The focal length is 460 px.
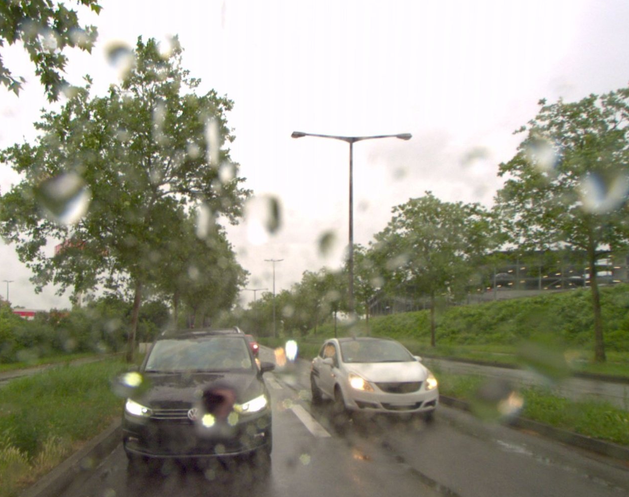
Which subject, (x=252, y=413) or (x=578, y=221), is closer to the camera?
(x=252, y=413)

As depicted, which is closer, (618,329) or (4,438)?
(4,438)

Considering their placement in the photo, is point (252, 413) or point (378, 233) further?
point (378, 233)

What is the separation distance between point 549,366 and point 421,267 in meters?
17.2

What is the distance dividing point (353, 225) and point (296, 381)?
851 cm

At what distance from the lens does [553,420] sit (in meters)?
7.29

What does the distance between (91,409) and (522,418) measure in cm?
781

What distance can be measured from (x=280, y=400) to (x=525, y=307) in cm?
4785

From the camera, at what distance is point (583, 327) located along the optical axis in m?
40.1

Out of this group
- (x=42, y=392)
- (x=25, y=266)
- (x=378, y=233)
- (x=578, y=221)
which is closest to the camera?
(x=42, y=392)

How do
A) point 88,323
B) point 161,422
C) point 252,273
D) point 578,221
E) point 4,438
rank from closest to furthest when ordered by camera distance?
1. point 161,422
2. point 4,438
3. point 578,221
4. point 88,323
5. point 252,273

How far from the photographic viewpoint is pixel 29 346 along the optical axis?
2293 cm

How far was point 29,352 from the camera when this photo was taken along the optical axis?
2189 cm

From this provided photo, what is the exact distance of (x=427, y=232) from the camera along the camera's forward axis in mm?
32576

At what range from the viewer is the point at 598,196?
1877 cm

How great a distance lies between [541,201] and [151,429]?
20.4 meters

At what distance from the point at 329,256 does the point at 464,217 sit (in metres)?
19.3

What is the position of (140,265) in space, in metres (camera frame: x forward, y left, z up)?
(16.37, 6.52, -0.56)

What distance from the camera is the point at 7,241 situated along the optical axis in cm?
1249

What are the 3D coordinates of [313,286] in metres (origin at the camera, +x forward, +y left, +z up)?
(76.48, 0.87, -6.34)

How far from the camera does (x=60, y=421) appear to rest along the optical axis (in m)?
6.39

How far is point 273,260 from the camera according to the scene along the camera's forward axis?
181ft

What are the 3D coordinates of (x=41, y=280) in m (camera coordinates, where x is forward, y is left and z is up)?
(15.78, 10.31, -1.03)
